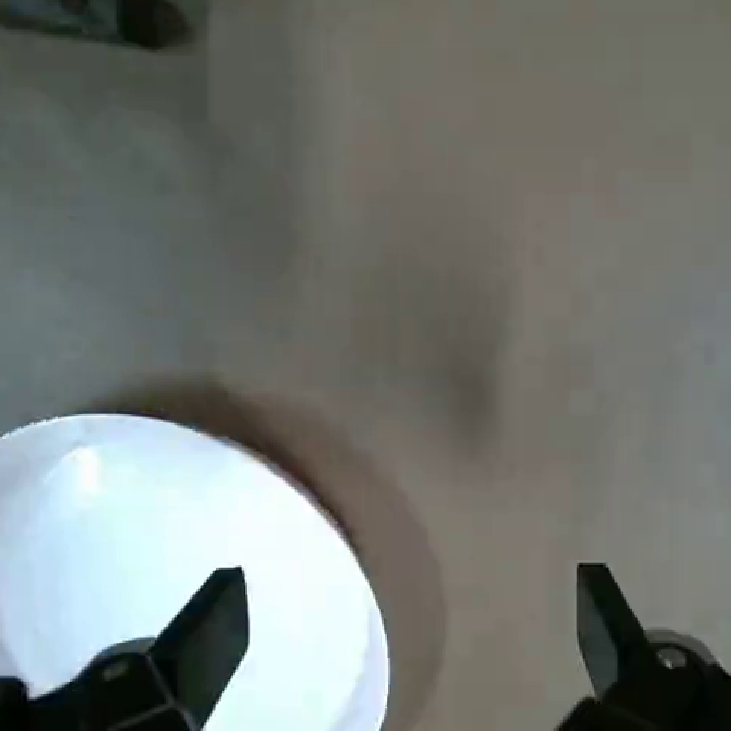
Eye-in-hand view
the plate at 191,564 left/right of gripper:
Left
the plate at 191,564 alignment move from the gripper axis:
Left: 9.4 centimeters, down: 3.1 centimeters
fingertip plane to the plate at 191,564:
7.2 centimeters
